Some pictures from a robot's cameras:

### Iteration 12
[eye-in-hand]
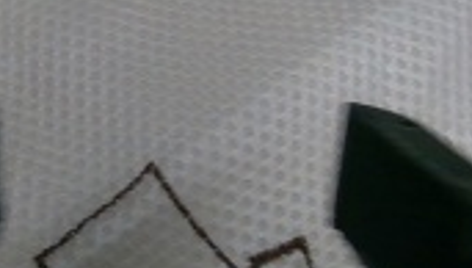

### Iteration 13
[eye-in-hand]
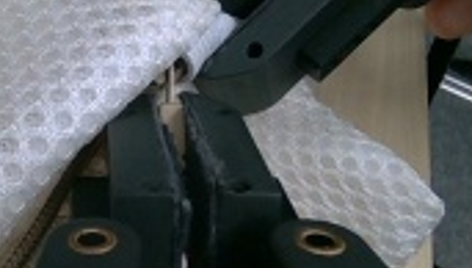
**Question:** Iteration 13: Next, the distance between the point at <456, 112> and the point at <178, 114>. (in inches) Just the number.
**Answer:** 51.0

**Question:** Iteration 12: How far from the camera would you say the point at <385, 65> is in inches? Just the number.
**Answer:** 6.7

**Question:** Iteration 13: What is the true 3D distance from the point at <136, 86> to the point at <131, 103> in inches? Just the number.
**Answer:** 0.1

